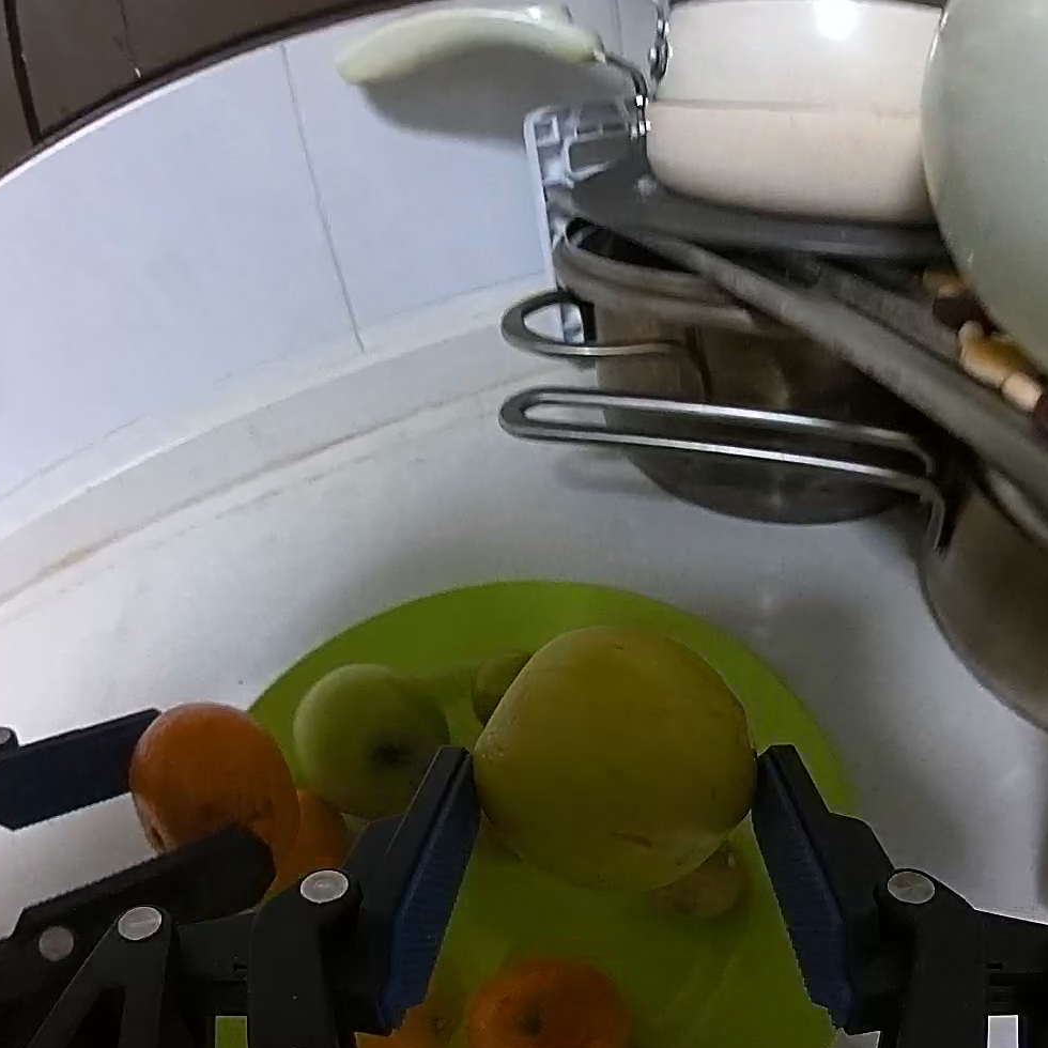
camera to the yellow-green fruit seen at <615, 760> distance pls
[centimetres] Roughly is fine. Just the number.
10

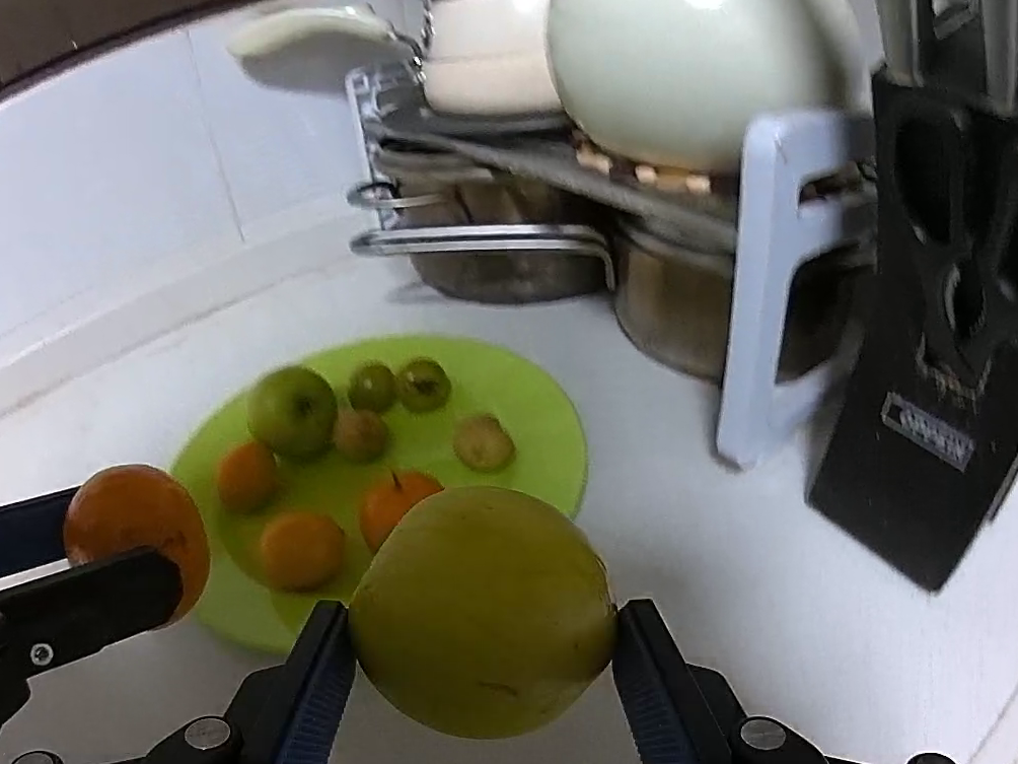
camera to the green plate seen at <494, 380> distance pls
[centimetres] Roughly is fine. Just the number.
35

